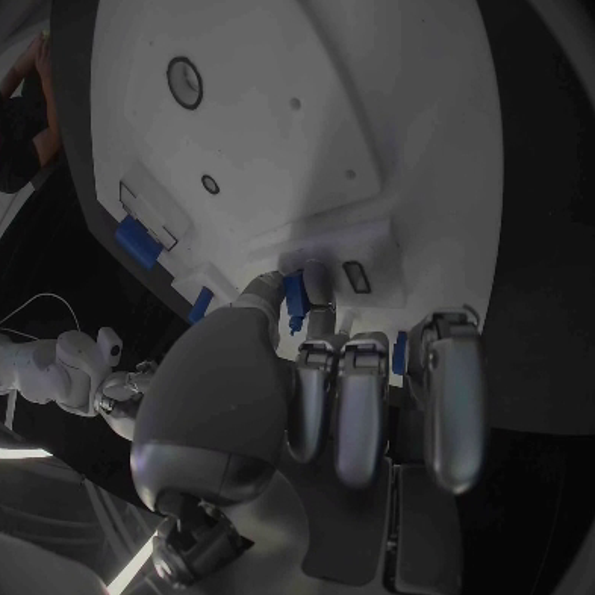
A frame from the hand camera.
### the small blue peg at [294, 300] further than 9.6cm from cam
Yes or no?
yes

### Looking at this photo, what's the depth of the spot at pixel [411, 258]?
0.103m

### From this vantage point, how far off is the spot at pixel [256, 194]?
0.106m

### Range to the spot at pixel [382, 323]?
0.158m

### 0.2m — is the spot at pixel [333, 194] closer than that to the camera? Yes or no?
yes

